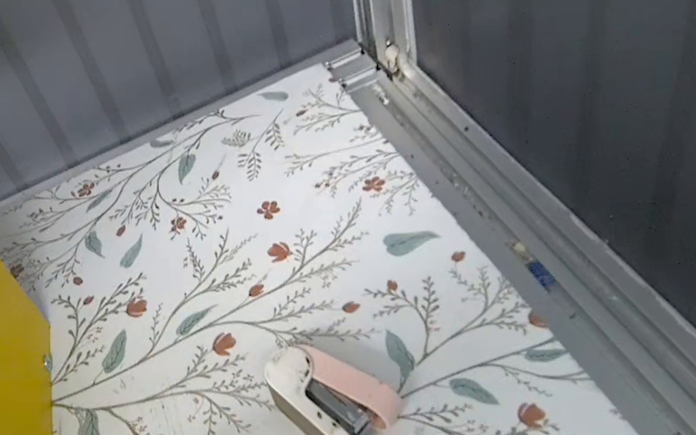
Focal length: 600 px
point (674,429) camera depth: 35.0 cm
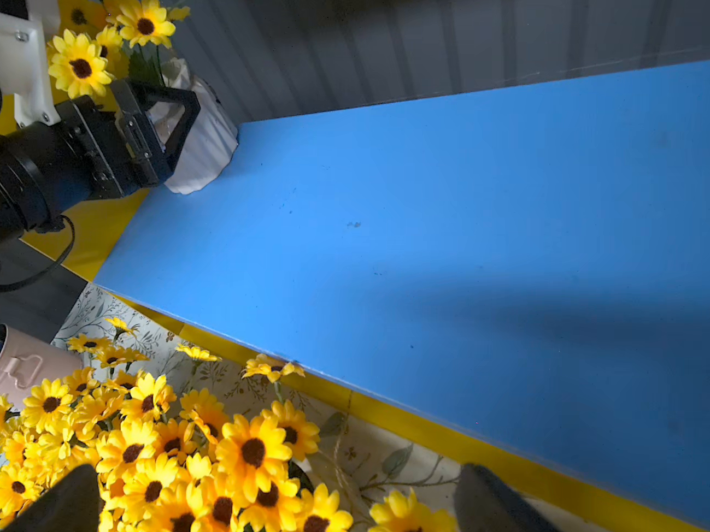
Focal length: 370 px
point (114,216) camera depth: 35.0 cm
